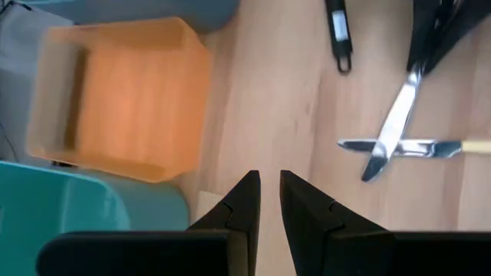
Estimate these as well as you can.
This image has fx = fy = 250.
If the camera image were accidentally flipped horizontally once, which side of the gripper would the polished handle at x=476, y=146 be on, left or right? left
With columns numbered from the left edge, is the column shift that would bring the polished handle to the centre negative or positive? negative
